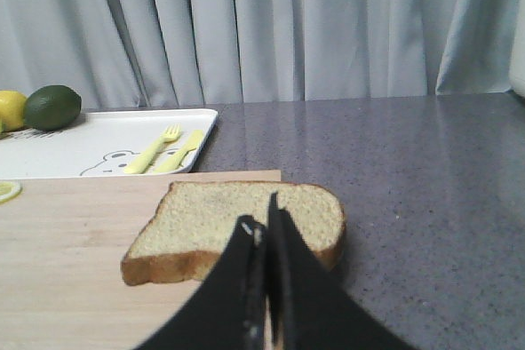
Question: Question for the scene: gripper goes 9 cm ahead in its facing direction — is the cutting board @ (51, 247) still beyond it?
Answer: yes

Question: In the approach direction, what's the distance between the fingertips and the bread @ (179, 245)?
Answer: ~14.0 cm

Question: My fingers vs the bread @ (179, 245): how far apart, left to right?
Answer: left: 5.4 cm

Question: What lateral correction lines the TCP up with the cutting board @ (51, 247)?
Answer: left: 15.6 cm

